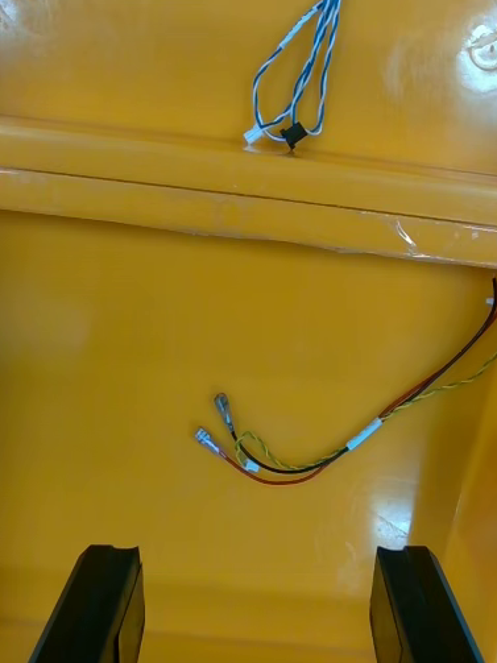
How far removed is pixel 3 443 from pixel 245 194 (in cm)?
21.0

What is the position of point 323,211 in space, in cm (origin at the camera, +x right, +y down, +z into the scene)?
(2.8, -4.5, 19.4)

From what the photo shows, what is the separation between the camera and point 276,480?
307 mm

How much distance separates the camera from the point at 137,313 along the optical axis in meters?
0.275

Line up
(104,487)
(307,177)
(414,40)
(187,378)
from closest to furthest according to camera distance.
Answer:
(307,177)
(414,40)
(187,378)
(104,487)

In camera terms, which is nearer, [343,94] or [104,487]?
[343,94]

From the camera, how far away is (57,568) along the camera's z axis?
0.327m

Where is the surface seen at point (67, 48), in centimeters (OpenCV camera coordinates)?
(-8.3, -13.1, 23.4)

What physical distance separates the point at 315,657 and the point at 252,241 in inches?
10.66

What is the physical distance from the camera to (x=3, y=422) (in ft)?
0.972

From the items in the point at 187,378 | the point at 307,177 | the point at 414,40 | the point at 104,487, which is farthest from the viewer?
the point at 104,487

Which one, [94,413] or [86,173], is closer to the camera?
[86,173]

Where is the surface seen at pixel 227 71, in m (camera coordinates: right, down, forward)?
(-0.010, -0.121, 0.236)

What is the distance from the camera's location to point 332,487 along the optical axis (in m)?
0.308

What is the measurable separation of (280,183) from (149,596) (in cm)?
26.3

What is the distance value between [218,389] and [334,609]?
0.170 meters

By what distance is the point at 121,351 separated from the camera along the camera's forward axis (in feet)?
0.924

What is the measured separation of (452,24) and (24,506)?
0.344m

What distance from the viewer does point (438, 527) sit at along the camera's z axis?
0.318 metres

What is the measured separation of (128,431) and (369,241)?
0.177 m

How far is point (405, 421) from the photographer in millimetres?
294

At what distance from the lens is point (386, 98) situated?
0.783 ft

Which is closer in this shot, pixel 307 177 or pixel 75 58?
pixel 307 177
